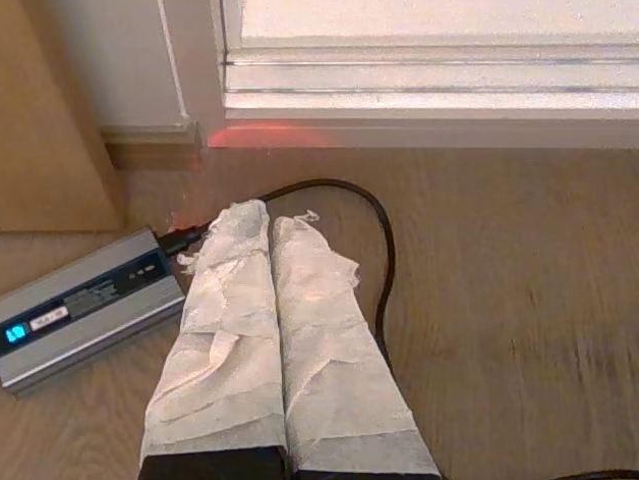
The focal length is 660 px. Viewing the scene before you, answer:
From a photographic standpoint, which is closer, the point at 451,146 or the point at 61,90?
the point at 61,90

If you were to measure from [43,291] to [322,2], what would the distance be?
51.6cm

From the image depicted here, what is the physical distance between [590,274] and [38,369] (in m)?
0.641

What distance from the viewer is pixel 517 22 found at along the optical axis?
88.4 cm

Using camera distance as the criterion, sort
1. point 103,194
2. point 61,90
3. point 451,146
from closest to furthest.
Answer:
point 61,90 < point 103,194 < point 451,146

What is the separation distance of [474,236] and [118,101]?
0.459m

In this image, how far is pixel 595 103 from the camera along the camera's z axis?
2.787ft

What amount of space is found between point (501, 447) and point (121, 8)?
60.0 cm

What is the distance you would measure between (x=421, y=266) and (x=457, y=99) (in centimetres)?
20.6

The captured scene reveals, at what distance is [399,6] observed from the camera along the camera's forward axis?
888 millimetres

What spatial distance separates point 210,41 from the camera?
70.1 centimetres

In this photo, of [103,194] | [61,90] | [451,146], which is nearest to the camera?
[61,90]

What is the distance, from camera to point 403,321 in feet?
2.591

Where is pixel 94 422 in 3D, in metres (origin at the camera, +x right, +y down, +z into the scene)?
(-0.254, 0.206, 0.712)

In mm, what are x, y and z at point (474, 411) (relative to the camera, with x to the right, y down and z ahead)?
(163, 185, 750)

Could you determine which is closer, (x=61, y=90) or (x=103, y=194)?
(x=61, y=90)

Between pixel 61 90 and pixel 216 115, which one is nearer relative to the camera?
pixel 61 90

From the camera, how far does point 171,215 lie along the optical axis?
831 millimetres

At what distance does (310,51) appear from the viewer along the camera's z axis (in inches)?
33.85

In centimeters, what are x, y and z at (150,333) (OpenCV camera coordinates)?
(-20.1, 11.1, 76.1)

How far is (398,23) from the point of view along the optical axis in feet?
2.873

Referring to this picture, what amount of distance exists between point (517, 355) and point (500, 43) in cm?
38.3

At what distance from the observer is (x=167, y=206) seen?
0.836 metres
